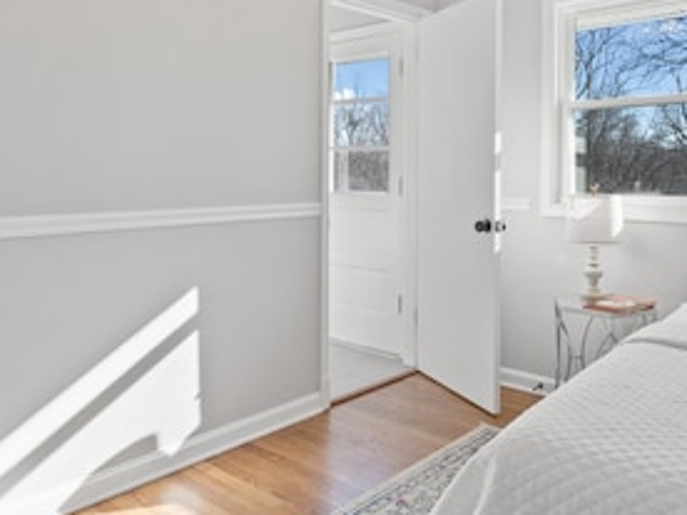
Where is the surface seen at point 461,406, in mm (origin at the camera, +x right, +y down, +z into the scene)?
(610, 746, 3536)

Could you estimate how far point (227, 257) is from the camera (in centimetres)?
299

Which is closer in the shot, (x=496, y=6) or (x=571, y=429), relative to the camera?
(x=571, y=429)

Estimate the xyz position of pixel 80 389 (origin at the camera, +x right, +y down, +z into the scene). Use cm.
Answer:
(-93, 46, 254)

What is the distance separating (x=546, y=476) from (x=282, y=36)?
92.0 inches

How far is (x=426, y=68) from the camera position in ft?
12.2

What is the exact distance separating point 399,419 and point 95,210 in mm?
1738

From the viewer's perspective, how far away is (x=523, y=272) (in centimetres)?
369

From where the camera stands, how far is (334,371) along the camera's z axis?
407 centimetres

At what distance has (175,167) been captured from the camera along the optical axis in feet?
9.07

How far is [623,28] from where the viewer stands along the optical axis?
331cm

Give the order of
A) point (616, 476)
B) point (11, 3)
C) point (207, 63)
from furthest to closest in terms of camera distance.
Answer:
point (207, 63)
point (11, 3)
point (616, 476)

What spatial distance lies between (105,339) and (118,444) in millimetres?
405

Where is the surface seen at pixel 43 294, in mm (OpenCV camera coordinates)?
(-1022, 118, 2416)

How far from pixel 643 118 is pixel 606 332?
1.08 metres

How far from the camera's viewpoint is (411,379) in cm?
399

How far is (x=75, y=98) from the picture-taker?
2425 millimetres

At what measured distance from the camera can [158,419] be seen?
9.18ft

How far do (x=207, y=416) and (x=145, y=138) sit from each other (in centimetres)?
120

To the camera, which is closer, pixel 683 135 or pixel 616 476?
pixel 616 476

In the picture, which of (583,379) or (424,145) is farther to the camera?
(424,145)

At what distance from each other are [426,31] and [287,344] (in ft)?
6.15

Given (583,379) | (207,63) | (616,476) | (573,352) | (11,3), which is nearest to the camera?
(616,476)
